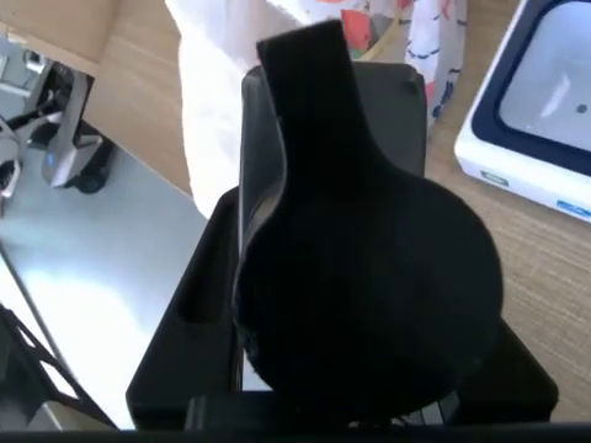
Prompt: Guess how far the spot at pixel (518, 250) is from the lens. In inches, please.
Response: 10.4

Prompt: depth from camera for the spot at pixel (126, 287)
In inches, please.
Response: 66.2

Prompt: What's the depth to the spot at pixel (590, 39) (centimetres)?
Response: 20.2

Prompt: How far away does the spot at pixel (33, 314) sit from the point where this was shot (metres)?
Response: 2.045

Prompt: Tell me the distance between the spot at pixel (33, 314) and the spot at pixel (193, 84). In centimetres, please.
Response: 224.7

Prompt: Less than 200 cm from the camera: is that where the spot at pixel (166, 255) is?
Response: Yes

